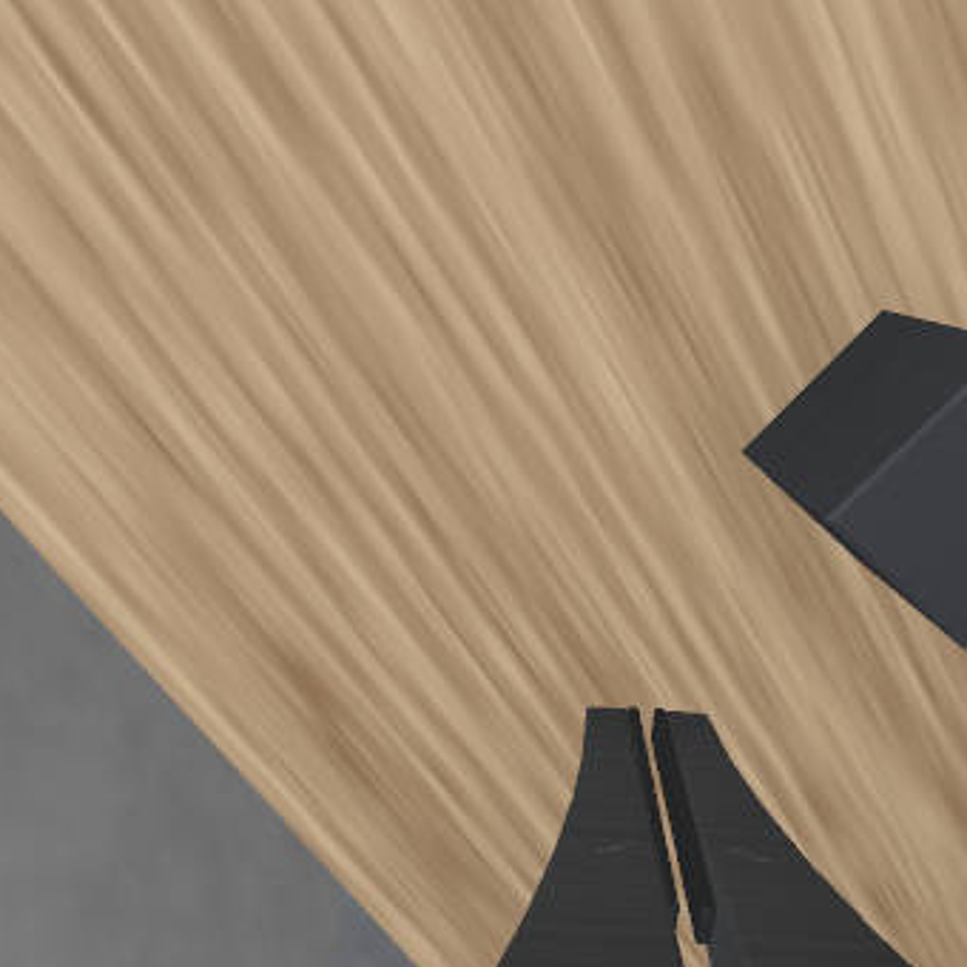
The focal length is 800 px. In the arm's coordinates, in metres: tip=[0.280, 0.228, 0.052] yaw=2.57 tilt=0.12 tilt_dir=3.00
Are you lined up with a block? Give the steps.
Block: at (945, 467)
Spot straight below the gripper: (548, 489)
Offset right in the picture ≈ 0.061 m
Offset up in the picture ≈ 0.020 m
Picture right, in the arm's axes = (cos(yaw), sin(yaw)) = (cos(2.57), sin(2.57)) = (-0.841, 0.541)
Picture up, in the arm's axes = (-sin(yaw), cos(yaw)) = (-0.541, -0.841)
Move = offset right * picture right + offset up * picture up = 0.061 * (-0.841, 0.541) + 0.020 * (-0.541, -0.841) = (-0.062, 0.016) m
Target = tip + move = (0.280, 0.228) + (-0.062, 0.016) = (0.218, 0.244) m
Distance to move = sqrt((-0.062)^2 + 0.016^2) = 0.064 m
Lined up (within 0.02 m)? 0.064 >= 0.02, so no
